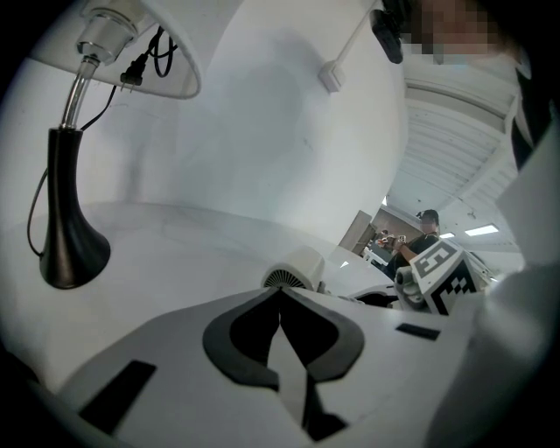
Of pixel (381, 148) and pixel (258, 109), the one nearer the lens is pixel (258, 109).
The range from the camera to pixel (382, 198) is 154 centimeters.
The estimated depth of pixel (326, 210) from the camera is 72 centimeters.
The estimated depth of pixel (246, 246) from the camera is 30 centimeters.
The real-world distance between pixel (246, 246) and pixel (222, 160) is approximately 22 centimeters.
